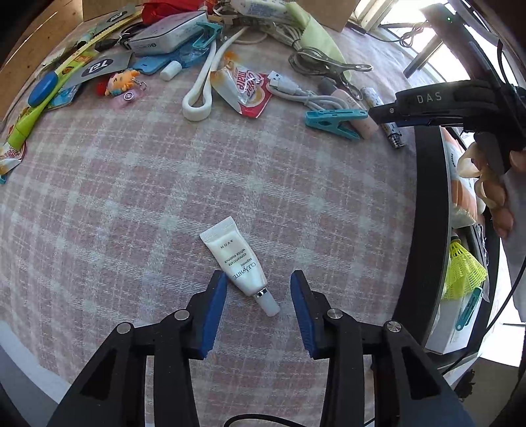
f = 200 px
- If this photo were rotated 90 degrees counterclockwise, would the lighter end up nearer the bottom or top?
A: top B: bottom
- A
- To spot the lighter near the beginning of an edge-to-edge sweep of the photo, should the sweep begin at the left or right edge?
A: right B: left
- A
